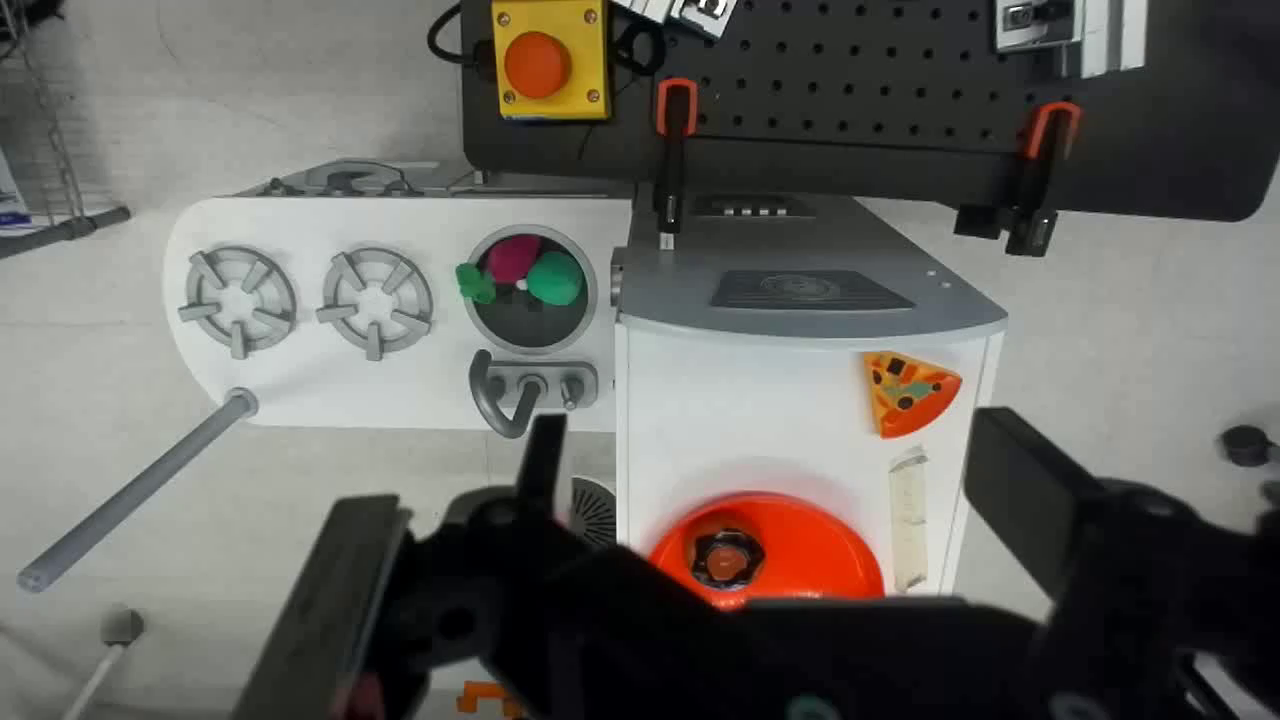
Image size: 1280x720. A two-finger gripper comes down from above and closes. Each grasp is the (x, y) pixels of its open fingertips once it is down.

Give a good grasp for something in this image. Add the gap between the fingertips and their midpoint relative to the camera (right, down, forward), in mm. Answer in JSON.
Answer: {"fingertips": [[648, 153], [699, 154]], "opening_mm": 38, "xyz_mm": [26, -154, 548]}

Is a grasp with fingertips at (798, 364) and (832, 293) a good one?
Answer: Yes

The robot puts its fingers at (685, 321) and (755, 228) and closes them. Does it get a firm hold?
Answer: No

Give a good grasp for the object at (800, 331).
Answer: [[807, 355], [811, 305]]

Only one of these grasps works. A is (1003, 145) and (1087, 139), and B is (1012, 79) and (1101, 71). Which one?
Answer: A

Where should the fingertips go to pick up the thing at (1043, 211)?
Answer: [[1007, 175], [1063, 181]]

